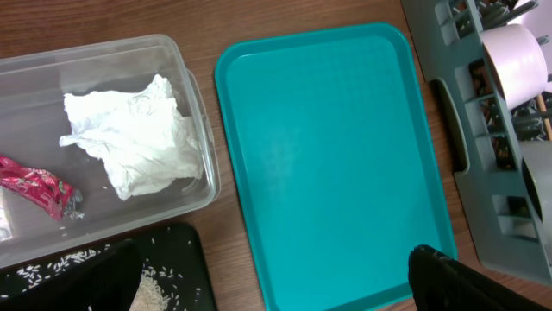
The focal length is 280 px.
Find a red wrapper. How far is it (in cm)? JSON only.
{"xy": [33, 182], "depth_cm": 32.3}
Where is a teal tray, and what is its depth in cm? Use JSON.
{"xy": [336, 169], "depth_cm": 41.8}
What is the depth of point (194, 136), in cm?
35.0
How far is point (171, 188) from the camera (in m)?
0.371
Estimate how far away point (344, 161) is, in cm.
42.0
